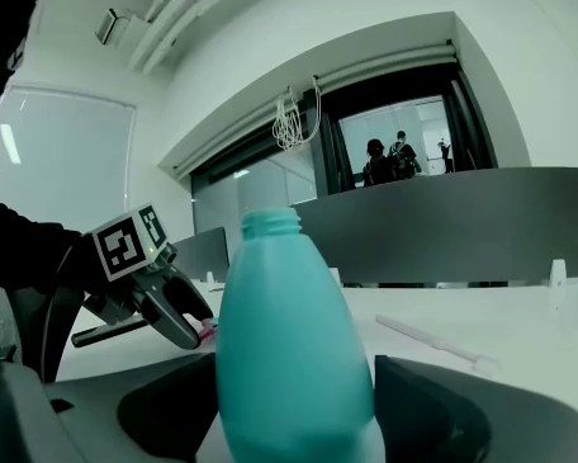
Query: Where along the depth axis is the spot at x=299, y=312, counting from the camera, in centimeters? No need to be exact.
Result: ~6 cm
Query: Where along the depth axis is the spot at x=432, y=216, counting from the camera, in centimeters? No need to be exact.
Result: ~36 cm
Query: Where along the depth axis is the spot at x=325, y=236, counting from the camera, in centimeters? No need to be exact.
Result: ~51 cm
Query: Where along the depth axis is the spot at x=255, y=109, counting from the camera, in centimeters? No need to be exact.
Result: ~111 cm
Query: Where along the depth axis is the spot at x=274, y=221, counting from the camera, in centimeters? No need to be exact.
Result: ~7 cm
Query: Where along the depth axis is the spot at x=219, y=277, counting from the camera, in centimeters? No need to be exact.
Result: ~84 cm
